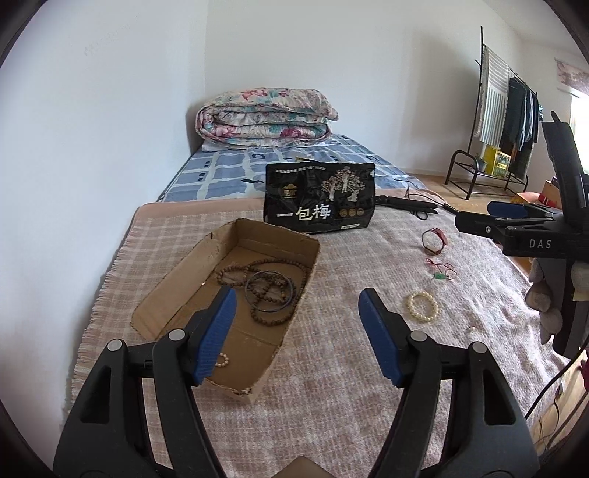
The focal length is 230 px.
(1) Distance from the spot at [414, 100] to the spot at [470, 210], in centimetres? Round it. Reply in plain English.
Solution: Approximately 105 centimetres.
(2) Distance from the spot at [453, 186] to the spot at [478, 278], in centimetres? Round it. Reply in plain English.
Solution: Approximately 192 centimetres.
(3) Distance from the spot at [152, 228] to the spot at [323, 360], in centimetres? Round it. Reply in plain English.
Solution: Approximately 46 centimetres.
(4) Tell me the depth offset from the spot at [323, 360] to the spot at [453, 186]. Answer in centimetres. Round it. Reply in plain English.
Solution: by 155 centimetres
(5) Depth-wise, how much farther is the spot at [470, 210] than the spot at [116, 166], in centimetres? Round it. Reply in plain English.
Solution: 103 centimetres behind.
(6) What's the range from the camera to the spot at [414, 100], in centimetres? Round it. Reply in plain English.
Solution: It's 155 centimetres away.
